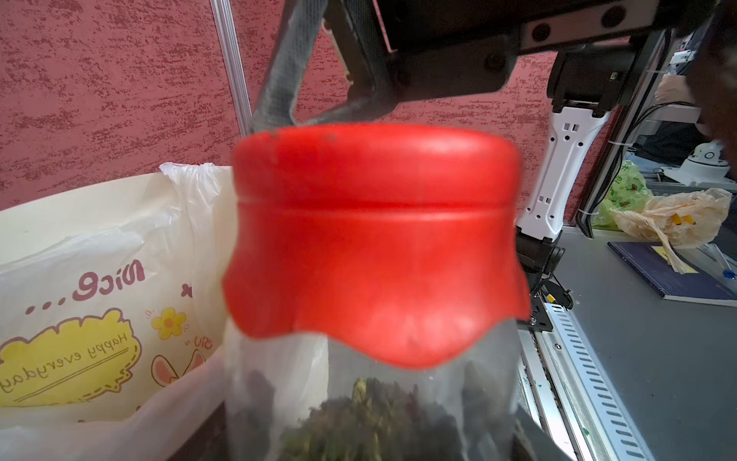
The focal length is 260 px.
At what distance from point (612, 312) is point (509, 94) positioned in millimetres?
506

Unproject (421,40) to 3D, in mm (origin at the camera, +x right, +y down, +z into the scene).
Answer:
(25, -80, 118)

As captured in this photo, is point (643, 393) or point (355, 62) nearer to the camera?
point (355, 62)

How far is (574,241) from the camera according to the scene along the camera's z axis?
699mm

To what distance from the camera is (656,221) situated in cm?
64.8

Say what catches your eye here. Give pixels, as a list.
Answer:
- red lid [375, 238]

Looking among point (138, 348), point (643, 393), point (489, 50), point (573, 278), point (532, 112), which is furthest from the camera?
point (532, 112)

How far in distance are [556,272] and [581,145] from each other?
0.350 m

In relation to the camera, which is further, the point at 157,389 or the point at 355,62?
the point at 157,389

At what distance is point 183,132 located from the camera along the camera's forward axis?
2.015ft

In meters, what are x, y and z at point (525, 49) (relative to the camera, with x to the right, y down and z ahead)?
(0.063, -0.066, 0.102)

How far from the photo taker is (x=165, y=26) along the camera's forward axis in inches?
21.57

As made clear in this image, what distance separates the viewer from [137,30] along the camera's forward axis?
1.619ft

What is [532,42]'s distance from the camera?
3.89 inches

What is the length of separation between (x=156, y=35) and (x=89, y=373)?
614mm

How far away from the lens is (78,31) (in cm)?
41.0

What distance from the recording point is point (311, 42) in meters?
0.088

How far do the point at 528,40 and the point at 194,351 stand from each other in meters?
0.404
